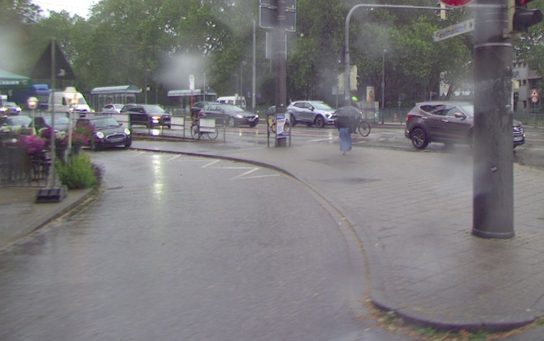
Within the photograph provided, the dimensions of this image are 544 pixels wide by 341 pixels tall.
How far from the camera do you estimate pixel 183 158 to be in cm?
2004

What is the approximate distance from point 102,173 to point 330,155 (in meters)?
6.67

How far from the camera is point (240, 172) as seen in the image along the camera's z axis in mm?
14943

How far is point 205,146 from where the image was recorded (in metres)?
23.4

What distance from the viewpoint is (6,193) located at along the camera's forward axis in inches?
473

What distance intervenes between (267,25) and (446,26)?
16054 mm

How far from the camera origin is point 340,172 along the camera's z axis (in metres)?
13.4

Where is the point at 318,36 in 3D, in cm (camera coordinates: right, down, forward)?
(569, -1563, 6814)

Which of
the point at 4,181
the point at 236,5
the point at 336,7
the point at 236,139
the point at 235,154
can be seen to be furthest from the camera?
the point at 236,5

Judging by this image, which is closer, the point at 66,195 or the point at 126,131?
the point at 66,195

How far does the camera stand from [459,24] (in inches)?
266

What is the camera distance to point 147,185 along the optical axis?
13835 millimetres

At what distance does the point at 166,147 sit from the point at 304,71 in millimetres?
44354

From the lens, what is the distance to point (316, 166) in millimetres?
14879

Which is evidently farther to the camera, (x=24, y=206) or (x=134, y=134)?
(x=134, y=134)

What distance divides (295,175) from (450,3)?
767 centimetres

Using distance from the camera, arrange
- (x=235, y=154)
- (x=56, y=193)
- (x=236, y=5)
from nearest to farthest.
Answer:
(x=56, y=193) → (x=235, y=154) → (x=236, y=5)

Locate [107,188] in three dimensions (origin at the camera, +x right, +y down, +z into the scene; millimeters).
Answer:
(-3910, 362, 14332)

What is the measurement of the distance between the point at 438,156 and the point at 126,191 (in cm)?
886

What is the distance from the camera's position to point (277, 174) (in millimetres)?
13990

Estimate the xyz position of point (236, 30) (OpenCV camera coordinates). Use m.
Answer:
(-4.70, -18.14, 76.85)

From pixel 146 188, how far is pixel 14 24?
189 feet
